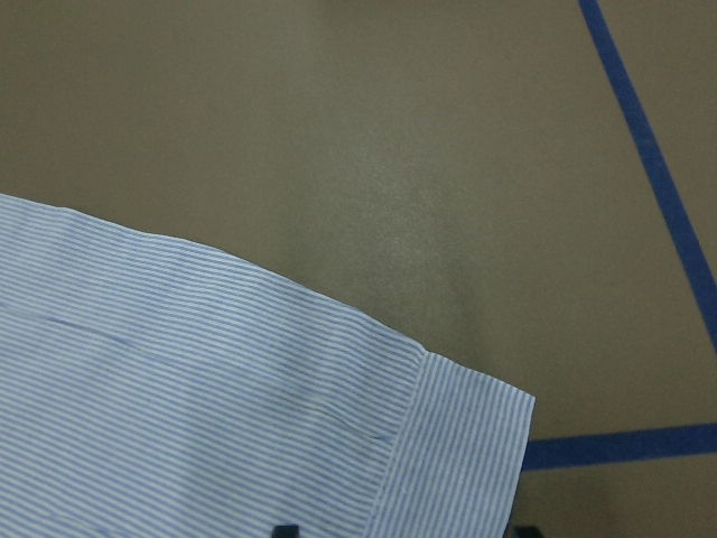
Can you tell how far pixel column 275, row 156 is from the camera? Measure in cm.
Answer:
25.2
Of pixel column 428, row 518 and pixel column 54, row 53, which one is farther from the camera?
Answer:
pixel column 54, row 53
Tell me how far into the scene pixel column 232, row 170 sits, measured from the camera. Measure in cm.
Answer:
25.0
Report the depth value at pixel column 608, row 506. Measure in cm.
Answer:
17.3
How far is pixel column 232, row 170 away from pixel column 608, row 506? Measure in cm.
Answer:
20.7
